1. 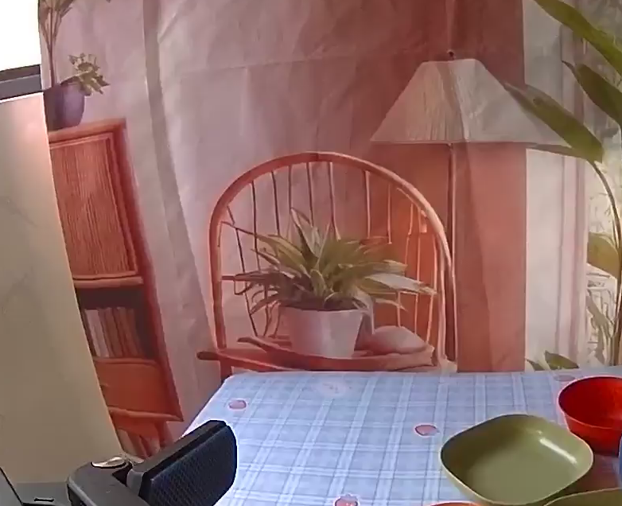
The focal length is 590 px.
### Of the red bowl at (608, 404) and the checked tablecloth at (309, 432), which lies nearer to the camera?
red bowl

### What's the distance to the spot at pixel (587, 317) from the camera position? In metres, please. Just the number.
0.813

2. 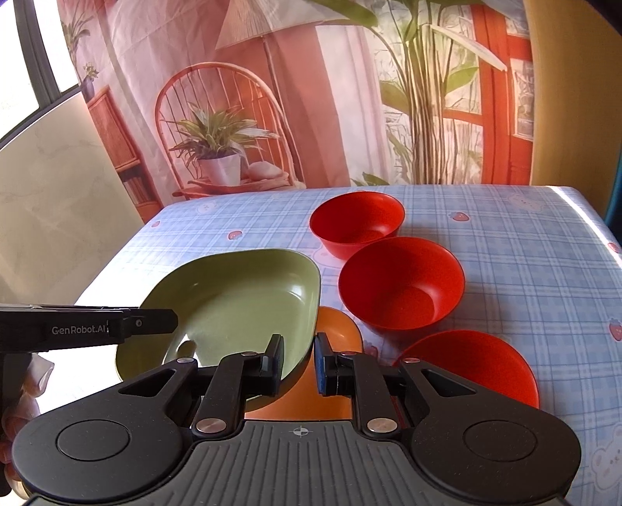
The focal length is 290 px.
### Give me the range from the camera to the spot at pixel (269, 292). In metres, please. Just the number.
0.205

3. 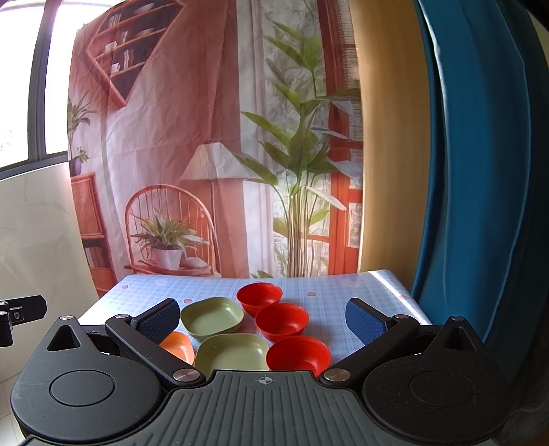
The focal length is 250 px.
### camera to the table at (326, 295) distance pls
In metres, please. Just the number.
0.719

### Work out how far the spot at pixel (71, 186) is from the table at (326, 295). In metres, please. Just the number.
1.224

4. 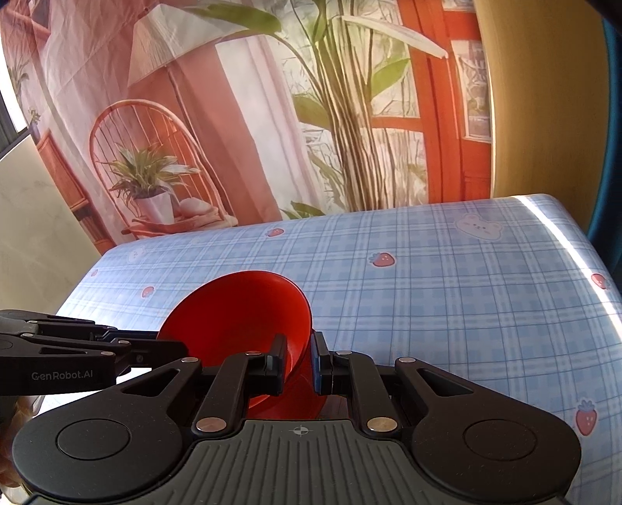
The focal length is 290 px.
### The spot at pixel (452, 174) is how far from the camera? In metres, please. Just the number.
0.387

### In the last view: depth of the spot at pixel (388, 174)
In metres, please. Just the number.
0.443

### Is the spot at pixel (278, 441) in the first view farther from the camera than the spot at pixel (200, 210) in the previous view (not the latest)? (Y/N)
N

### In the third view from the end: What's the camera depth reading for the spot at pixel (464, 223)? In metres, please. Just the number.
0.364

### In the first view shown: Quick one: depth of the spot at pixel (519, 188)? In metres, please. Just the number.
0.786

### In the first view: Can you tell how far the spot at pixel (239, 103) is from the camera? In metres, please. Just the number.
0.867

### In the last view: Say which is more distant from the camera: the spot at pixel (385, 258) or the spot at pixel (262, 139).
spot at pixel (262, 139)

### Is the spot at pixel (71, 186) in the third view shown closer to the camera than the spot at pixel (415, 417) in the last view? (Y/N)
N

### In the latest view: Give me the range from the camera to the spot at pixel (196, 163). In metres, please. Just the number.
0.550

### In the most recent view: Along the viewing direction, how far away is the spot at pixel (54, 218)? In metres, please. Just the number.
0.901

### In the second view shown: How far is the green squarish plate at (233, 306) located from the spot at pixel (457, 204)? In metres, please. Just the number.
0.381

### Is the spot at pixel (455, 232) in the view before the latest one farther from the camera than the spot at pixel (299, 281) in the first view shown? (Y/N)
N

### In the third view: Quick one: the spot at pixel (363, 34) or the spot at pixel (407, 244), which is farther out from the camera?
spot at pixel (407, 244)

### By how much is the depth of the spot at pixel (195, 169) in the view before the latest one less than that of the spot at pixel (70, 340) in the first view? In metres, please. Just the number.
0.360

